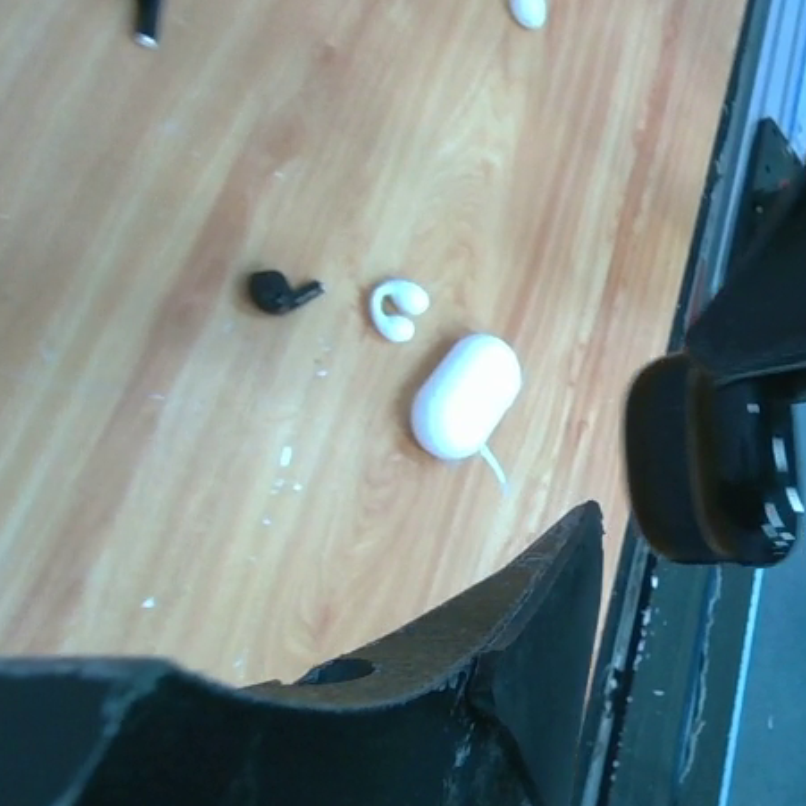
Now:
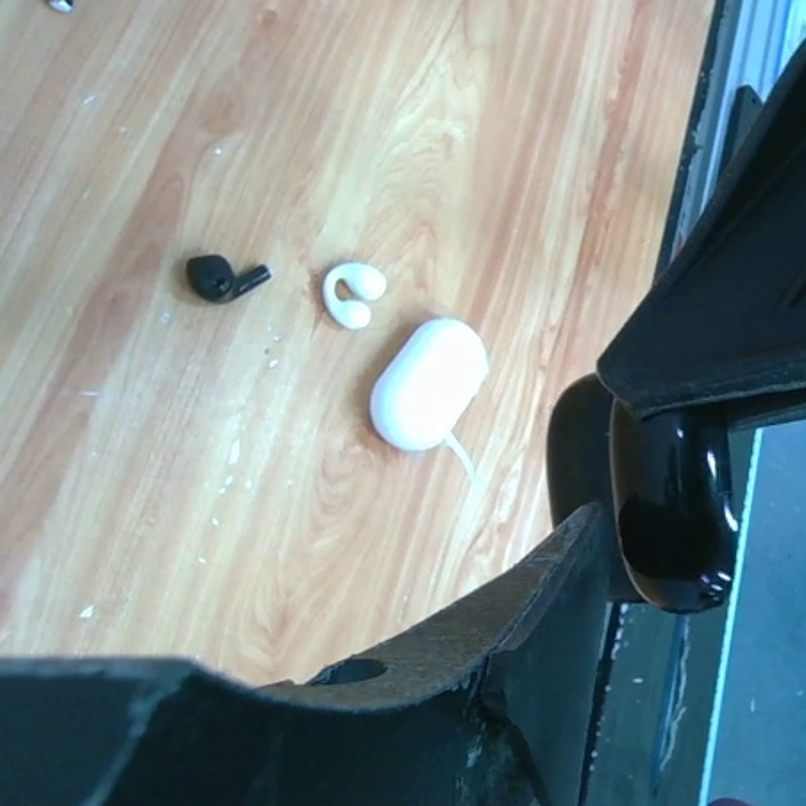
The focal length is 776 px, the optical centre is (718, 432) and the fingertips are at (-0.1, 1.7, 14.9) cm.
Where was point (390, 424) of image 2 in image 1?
[429, 434]
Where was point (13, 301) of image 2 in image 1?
[94, 310]
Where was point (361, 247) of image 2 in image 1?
[406, 266]
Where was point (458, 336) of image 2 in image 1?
[495, 351]
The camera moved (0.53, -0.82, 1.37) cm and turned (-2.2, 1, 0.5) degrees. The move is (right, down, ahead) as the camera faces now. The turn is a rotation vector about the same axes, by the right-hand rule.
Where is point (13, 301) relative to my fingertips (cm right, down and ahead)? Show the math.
In image 1: (94, 310)
Lens distortion: small
With the camera's turn undone = (94, 310) rotated by (2.2, -1, -0.5) degrees = (66, 283)
Parallax in x = 66 - 13 = 53 px
Pixels from centre = 66 - 718 = -652 px
Depth = (focal length * move right - pixels from centre * move ahead) / parallax = (776 * 0.53 - (-652) * 1.37) / 53 = (411.28 - (-893.24)) / 53 = 1304.52 / 53 = 24.6 cm
Right of the camera ~ -22.7 cm
Down from the camera ~ -4.2 cm
From the fingertips = (right, down, depth) - fingertips = (-22.7, -4.2, 24.6) - (-0.1, 1.7, 14.9) = (-22.6, -5.9, 9.7) cm
If I closed now, would that point be between the fingertips? no
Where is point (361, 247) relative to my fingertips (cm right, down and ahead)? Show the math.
In image 1: (406, 266)
Lens distortion: small
With the camera's turn undone = (406, 266) rotated by (2.2, -1, -0.5) degrees = (386, 236)
Parallax in x = 386 - 361 = 25 px
Pixels from centre = 386 - 718 = -332 px
Depth = (focal length * move right - pixels from centre * move ahead) / parallax = (776 * 0.53 - (-332) * 1.37) / 25 = (411.28 - (-454.84)) / 25 = 866.12 / 25 = 34.6 cm
Right of the camera = (x - centre x) * depth / focal length = (361 - 718) * 34.6 / 776 = -15.9 cm
Down from the camera = (y - centre y) * depth / focal length = (247 - 432) * 34.6 / 776 = -8.2 cm
From the fingertips = (right, down, depth) - fingertips = (-15.9, -8.2, 34.6) - (-0.1, 1.7, 14.9) = (-15.8, -9.9, 19.7) cm
If I closed now, would that point be between the fingertips? no
